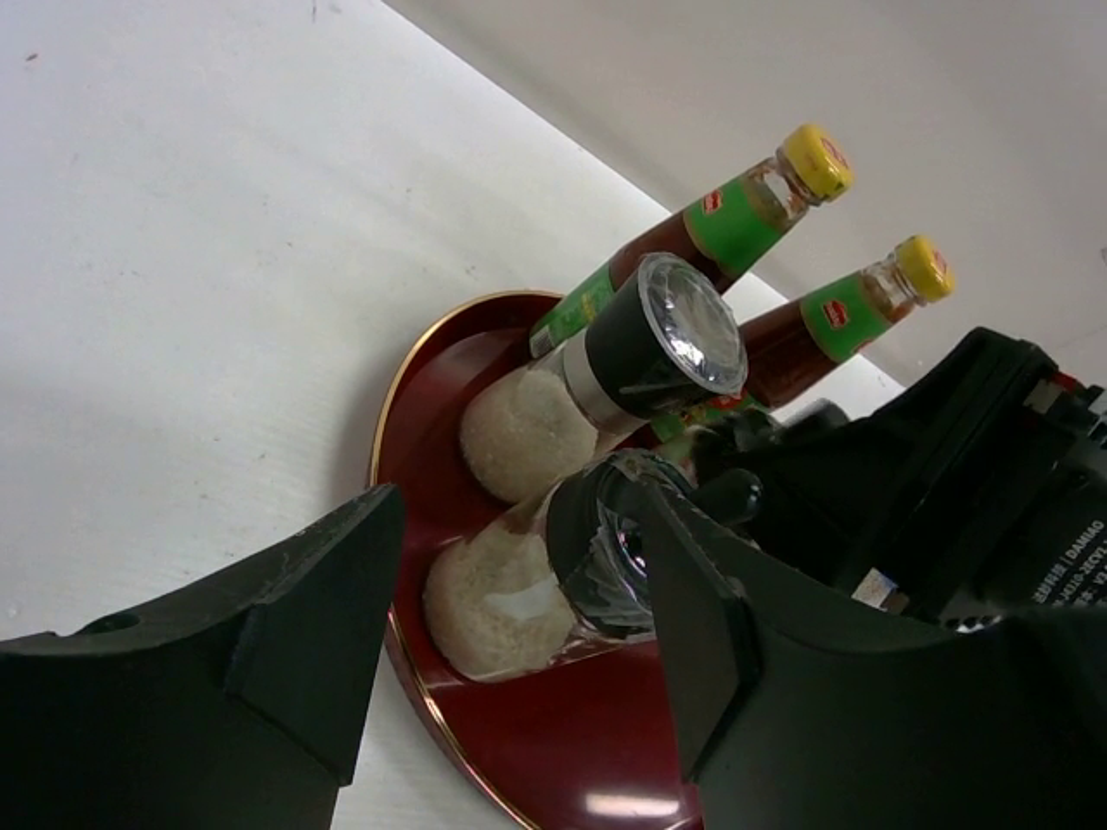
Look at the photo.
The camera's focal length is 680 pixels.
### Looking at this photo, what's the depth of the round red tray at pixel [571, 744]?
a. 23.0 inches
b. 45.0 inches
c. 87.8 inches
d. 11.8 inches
d

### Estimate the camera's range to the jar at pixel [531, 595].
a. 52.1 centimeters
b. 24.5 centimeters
b

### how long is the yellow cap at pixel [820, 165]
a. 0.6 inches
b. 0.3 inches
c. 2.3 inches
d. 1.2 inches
d

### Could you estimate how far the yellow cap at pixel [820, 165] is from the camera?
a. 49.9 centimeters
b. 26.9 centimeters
b

